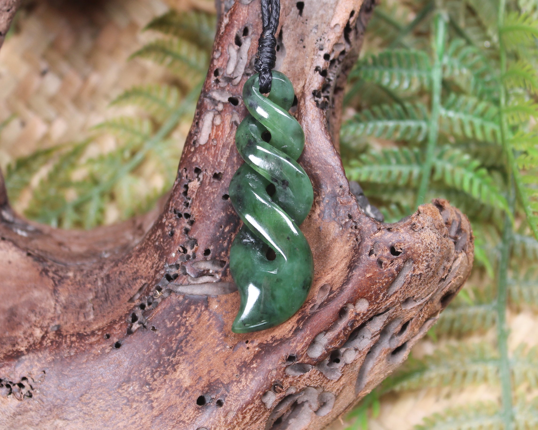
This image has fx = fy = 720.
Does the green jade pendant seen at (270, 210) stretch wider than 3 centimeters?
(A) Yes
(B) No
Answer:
(B) No
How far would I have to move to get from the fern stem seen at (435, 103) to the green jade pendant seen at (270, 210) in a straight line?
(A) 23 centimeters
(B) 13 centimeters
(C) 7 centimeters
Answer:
(C) 7 centimeters
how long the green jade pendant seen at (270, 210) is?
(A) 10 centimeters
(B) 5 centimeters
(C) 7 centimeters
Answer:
(B) 5 centimeters
